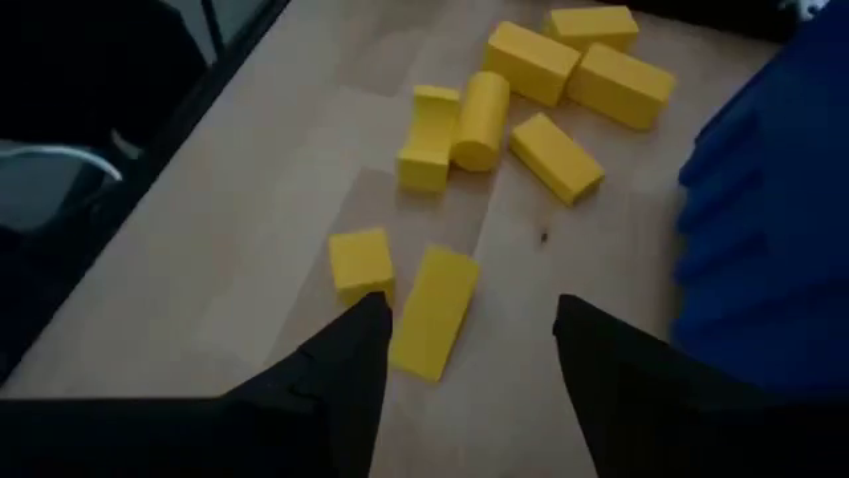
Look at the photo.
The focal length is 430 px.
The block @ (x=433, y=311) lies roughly 11.4 cm from the fingertips.
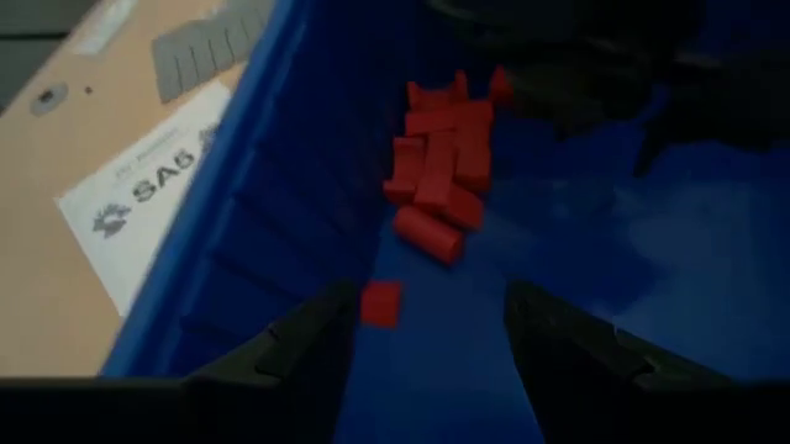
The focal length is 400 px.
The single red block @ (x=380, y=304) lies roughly 24.2 cm from the fingertips.
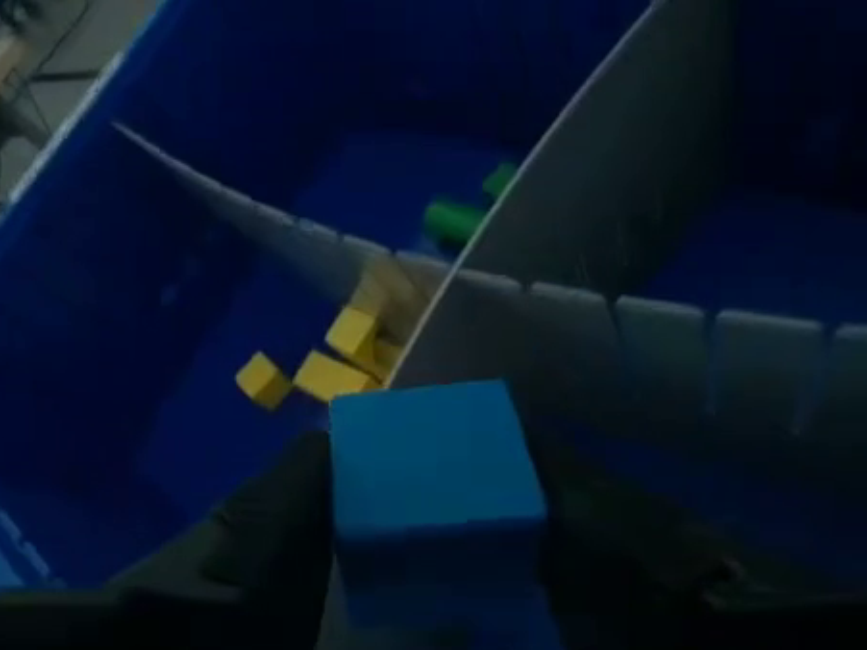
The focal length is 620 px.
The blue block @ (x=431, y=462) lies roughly 1.5 cm from the fingertips.
